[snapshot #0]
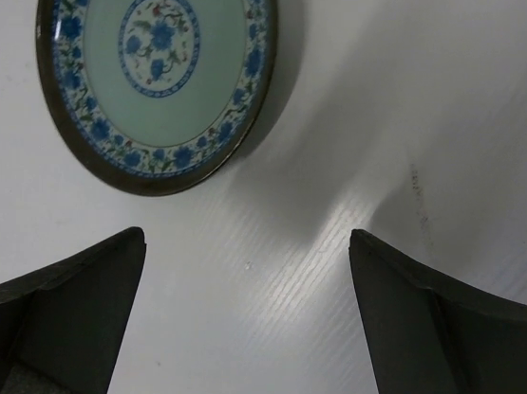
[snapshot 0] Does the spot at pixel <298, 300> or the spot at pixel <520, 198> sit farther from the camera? Farther: the spot at pixel <298, 300>
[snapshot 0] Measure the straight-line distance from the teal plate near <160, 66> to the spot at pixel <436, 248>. Best guess: 15.6 centimetres.
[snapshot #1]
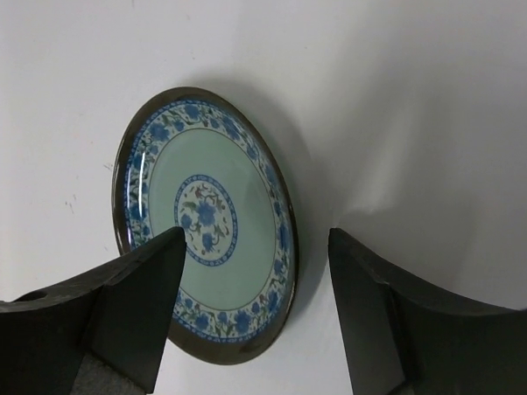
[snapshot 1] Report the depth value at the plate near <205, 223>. Estimated at 19.9 centimetres.
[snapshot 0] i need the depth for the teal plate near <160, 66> Looks like 19.0 centimetres.
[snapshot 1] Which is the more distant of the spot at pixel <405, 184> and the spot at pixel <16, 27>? The spot at pixel <16, 27> is more distant.
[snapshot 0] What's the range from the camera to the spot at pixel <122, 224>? Looks like 22.4 centimetres.
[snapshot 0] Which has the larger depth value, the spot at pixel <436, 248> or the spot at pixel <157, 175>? That would be the spot at pixel <157, 175>.
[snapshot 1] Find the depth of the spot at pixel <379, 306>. Roughly 8.1 centimetres from the viewpoint.
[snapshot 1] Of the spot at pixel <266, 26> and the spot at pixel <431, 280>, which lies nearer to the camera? That would be the spot at pixel <431, 280>.
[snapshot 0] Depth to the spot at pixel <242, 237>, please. It's 18.8 centimetres away.
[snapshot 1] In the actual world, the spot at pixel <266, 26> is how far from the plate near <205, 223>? Somewhere around 10.9 centimetres.
